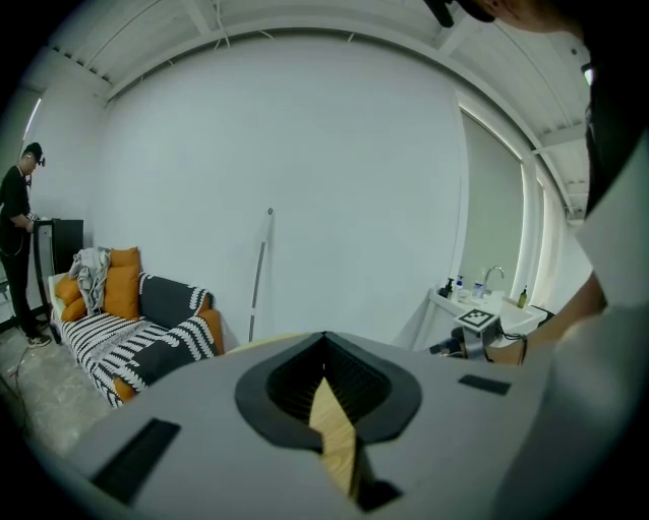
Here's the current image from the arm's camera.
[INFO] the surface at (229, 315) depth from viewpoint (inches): 33
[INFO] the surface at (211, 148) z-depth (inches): 26
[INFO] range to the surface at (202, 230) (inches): 29
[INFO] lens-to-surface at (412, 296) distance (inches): 34
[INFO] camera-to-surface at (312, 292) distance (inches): 32
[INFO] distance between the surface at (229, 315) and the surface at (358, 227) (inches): 36
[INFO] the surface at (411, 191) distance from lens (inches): 30
